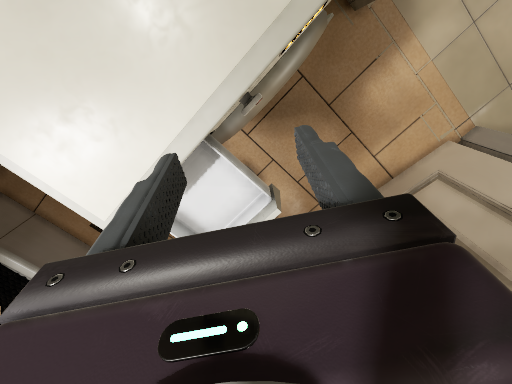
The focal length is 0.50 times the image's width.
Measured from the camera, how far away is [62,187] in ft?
1.21

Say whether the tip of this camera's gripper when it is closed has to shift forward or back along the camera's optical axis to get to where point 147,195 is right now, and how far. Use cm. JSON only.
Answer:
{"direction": "back", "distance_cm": 5.2}

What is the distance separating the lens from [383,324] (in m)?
0.04

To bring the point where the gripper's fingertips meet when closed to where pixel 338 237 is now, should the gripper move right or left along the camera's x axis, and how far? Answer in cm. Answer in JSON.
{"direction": "right", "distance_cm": 3.2}

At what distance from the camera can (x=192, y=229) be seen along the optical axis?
0.53m

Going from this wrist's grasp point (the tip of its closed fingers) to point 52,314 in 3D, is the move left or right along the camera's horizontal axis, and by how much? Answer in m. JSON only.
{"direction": "left", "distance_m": 0.036}

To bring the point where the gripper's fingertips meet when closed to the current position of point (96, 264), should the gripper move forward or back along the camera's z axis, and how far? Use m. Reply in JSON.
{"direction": "back", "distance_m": 0.108}

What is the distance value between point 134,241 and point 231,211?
1.359 feet

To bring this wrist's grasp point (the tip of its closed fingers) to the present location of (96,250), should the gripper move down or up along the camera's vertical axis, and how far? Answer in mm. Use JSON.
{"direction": "down", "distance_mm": 47}

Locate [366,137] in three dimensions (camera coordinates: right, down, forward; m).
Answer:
(0.507, -0.250, 1.223)

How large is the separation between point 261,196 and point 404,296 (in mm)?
455

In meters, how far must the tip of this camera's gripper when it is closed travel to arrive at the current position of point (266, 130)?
1.04

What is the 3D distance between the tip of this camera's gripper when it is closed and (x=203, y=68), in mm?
182

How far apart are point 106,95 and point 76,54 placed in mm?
50

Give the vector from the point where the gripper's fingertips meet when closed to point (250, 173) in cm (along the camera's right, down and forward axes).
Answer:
(0.2, -0.8, 28.3)

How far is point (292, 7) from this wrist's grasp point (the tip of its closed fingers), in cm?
21.4

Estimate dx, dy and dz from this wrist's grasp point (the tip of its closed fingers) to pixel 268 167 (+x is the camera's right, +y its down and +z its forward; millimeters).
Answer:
(71, -92, 1084)

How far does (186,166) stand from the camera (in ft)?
1.57

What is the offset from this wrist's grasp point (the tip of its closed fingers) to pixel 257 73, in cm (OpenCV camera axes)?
(1.4, -11.7, 13.4)

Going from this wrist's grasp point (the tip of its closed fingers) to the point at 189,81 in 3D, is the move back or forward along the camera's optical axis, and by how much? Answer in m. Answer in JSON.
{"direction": "forward", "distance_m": 0.134}
